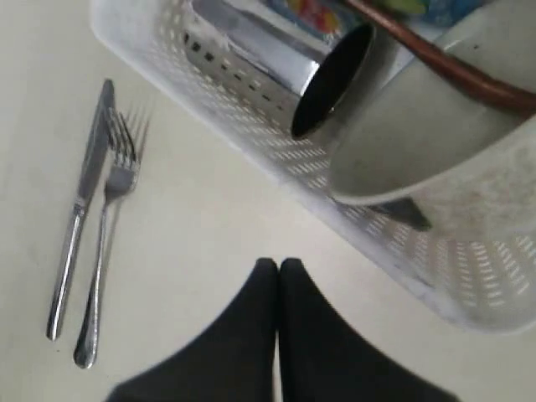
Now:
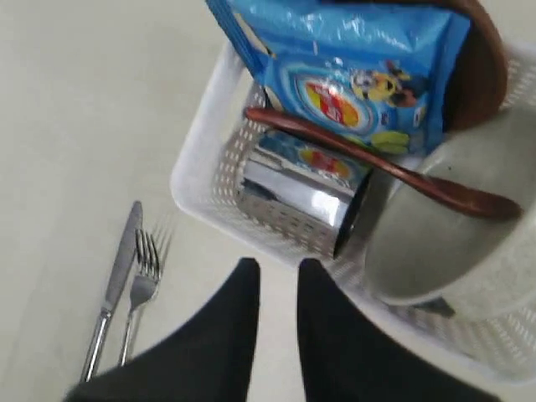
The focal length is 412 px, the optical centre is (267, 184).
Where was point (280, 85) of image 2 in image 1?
out of view
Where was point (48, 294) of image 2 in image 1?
[17, 190]
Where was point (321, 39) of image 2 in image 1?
out of view
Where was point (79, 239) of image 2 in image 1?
[46, 128]
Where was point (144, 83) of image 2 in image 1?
out of view
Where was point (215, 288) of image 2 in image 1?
[200, 179]
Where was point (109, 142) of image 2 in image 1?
[73, 8]
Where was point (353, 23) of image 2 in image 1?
out of view
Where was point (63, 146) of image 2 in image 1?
[23, 17]
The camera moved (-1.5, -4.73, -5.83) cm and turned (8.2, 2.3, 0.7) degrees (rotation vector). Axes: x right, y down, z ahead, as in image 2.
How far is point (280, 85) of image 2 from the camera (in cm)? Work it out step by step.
Match in image 1: out of view, so can't triangulate
Estimated depth ≈ 25.6 cm
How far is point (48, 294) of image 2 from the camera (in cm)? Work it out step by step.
Match in image 1: (17, 190)
Lens distortion: small
Without the rotation = (17, 190) rotated by (-8.2, -2.3, -0.7) degrees = (-9, 254)
Shift in x = -9 - 48 = -57 px
Pixels from centre = -9 - 267 = -276 px
Depth = (focal length * move right - pixels from centre * move ahead) / shift = (412 * (-1.5) - (-276) * (-5.83)) / (-57) = (-618 - 1609.08) / (-57) = -2227.08 / (-57) = 39.1 cm
